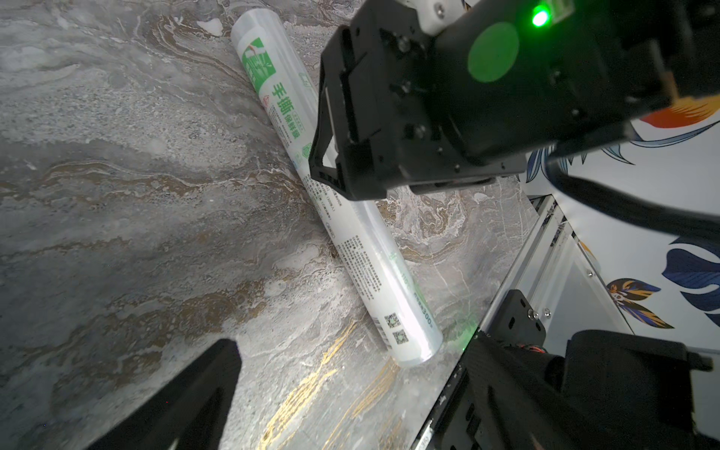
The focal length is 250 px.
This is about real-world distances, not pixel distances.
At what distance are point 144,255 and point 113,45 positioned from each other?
0.517ft

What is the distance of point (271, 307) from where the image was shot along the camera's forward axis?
198 mm

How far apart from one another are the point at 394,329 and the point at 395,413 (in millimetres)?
83

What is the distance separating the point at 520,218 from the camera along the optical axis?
0.380 m

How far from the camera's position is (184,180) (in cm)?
19.3

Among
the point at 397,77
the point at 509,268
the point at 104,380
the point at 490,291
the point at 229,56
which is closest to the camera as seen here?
the point at 397,77

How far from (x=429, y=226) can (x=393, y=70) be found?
0.711 ft

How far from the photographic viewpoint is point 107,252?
0.163 metres

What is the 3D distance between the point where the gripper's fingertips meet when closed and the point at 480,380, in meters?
0.046

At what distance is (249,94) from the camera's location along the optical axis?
0.234 meters

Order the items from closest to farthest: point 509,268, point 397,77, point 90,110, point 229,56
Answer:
point 397,77, point 90,110, point 229,56, point 509,268

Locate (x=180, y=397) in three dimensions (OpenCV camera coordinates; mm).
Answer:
(-46, 46, 67)

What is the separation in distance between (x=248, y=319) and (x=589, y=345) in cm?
27.7

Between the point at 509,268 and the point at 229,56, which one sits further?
the point at 509,268

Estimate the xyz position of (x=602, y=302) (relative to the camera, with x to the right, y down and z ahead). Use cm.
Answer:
(41.7, 14.0, 42.4)

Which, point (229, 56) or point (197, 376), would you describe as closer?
point (197, 376)

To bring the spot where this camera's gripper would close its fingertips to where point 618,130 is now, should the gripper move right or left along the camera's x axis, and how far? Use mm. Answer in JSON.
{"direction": "right", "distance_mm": 84}

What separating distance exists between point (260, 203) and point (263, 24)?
13.8cm

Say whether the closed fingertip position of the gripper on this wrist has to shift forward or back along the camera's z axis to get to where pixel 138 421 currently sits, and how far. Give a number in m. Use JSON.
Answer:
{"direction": "back", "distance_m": 0.036}

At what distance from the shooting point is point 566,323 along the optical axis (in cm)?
36.5

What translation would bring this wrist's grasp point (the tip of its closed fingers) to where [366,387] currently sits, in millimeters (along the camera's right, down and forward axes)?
(10, 89, 120)

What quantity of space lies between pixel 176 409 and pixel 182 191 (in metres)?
0.163

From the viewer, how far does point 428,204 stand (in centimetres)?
29.7

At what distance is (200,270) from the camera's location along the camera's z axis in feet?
0.601

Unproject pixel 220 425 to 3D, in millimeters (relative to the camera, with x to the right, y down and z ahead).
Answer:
(-45, 67, 85)

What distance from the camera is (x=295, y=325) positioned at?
7.97 inches
